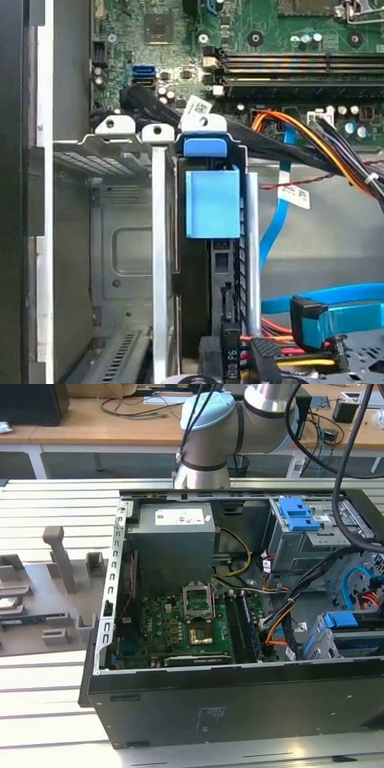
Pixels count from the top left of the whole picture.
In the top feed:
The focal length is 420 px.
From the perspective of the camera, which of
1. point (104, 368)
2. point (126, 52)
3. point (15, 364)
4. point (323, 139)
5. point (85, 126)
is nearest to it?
point (15, 364)

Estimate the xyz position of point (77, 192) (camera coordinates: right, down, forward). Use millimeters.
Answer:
(-75, 0, 279)

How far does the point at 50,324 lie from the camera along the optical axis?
14.9cm

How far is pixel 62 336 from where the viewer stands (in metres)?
0.223

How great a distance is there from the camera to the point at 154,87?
300 mm

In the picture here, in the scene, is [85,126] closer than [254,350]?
No

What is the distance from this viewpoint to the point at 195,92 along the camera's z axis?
0.303m

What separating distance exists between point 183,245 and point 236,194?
1.15 inches

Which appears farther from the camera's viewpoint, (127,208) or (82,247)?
(127,208)

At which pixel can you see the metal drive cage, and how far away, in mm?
(117, 154), 202 mm

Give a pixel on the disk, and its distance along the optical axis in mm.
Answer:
(211, 275), 165 mm

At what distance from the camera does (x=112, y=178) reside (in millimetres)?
313

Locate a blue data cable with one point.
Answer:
(348, 306)

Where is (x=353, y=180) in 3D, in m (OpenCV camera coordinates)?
(0.099, -0.007, 0.248)

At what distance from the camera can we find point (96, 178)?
1.029 ft

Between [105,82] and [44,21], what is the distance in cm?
15.0

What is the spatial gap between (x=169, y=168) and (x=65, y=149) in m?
0.044

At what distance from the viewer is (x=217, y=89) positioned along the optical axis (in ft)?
0.928

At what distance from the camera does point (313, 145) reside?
25.4 cm

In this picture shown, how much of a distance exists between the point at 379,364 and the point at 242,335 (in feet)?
0.526
